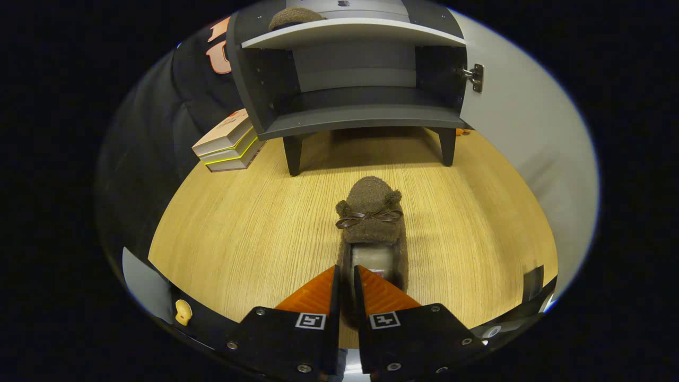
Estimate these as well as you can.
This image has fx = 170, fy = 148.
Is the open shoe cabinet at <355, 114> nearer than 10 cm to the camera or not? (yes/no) No.
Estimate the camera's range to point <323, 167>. Around 33.4 cm.
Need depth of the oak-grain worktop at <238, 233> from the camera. Around 25.5 cm.
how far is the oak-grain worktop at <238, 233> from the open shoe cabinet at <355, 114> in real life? Around 29.5 cm.
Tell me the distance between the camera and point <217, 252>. Around 23.2 cm.
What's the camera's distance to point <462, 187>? Around 25.8 cm.
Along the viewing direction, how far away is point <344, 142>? Around 38.5 cm.
